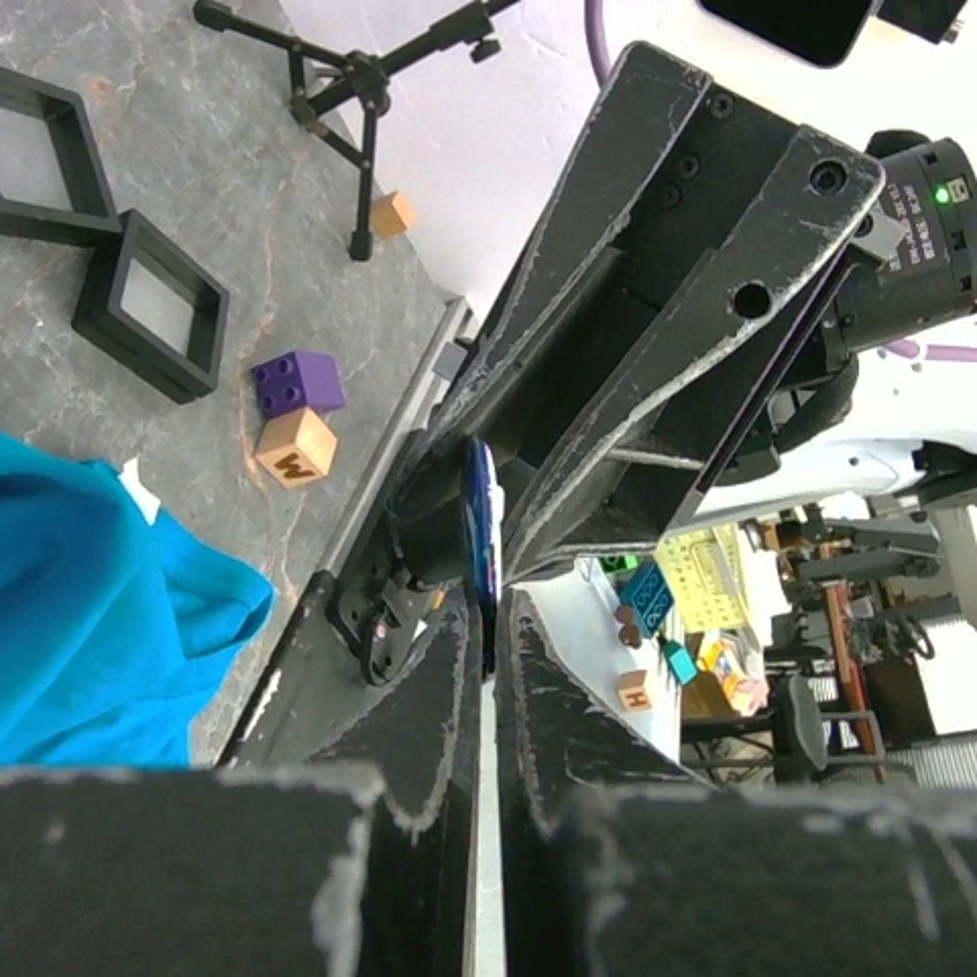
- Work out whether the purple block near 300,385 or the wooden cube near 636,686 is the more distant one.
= wooden cube
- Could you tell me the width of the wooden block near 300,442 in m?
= 0.041
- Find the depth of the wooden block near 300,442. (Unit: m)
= 0.479
